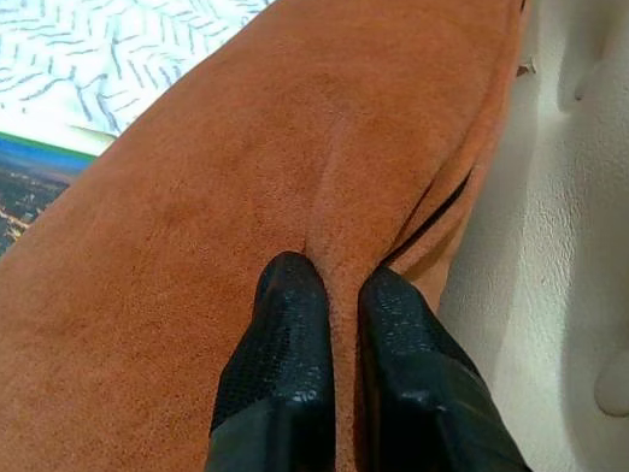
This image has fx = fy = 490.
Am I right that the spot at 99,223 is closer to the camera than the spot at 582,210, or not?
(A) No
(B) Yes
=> (B)
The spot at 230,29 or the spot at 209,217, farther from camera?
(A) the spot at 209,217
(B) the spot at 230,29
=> (B)
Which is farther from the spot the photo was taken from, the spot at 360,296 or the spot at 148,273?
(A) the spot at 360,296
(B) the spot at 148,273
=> (B)
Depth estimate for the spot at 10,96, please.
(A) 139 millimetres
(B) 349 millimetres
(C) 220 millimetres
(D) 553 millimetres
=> (B)
